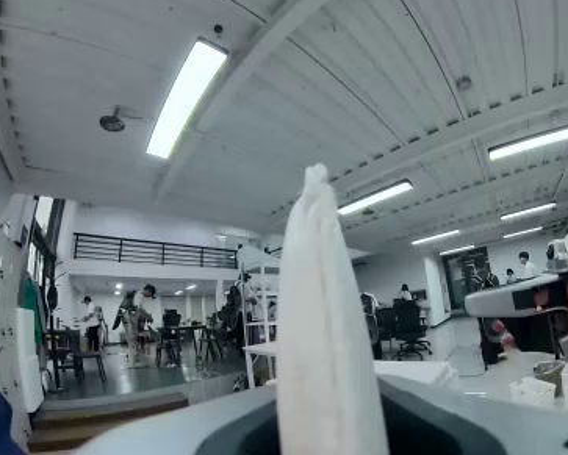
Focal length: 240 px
<question>Which is at a greater distance from the camera, pixel (517, 286) or pixel (161, 391)?</question>
<answer>Pixel (161, 391).</answer>
<question>Depth to pixel (160, 371), please. [feet]</question>
<answer>About 11.1 ft.</answer>
<question>Report the depth value at pixel (290, 146). [feet]</question>
<answer>About 8.5 ft.</answer>
